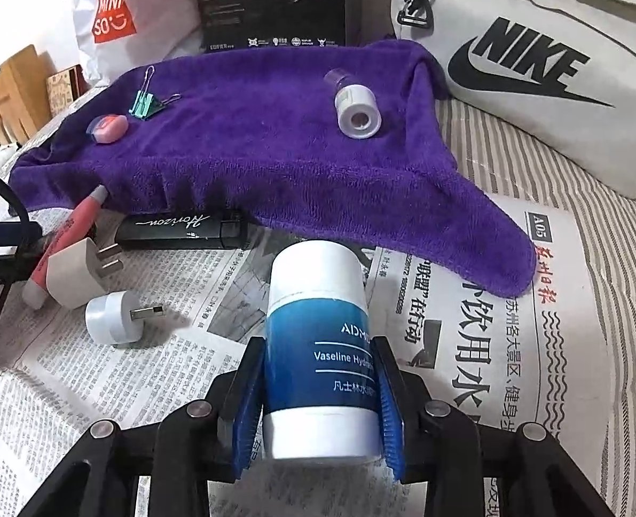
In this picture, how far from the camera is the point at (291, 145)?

I'd estimate 211 mm.

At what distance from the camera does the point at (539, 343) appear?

116 mm.

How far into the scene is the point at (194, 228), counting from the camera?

It's roughly 161 mm from the lens.

